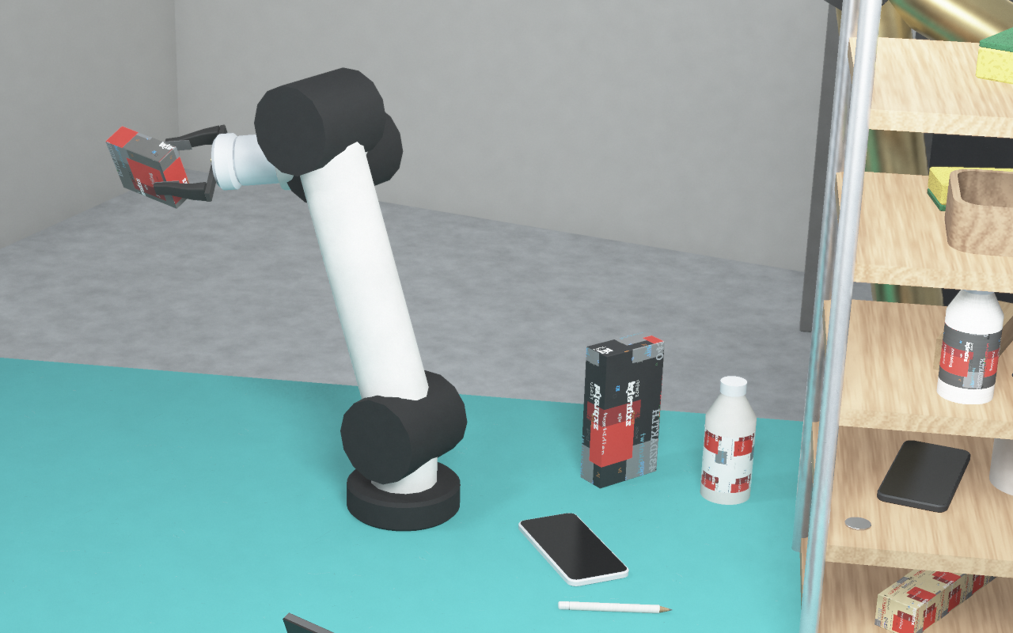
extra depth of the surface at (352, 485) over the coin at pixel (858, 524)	0.32 m.
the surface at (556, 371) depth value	4.21 m.
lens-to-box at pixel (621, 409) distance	2.20 m.
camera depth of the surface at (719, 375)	4.22 m.
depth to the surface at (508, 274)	4.80 m.
